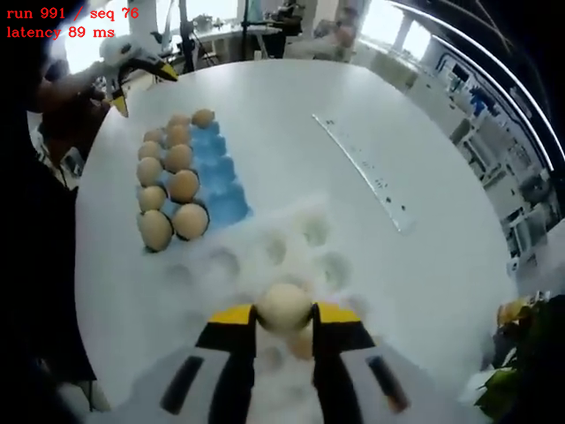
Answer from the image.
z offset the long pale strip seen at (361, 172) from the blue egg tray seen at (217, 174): 2.5 in
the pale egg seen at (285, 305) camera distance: 3.7 in
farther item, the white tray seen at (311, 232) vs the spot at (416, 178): the spot at (416, 178)
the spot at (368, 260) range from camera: 8.7 in
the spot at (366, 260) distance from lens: 8.6 in
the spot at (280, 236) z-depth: 7.6 in
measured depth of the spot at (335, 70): 22.1 in
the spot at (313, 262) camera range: 7.3 in
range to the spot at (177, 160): 7.8 in
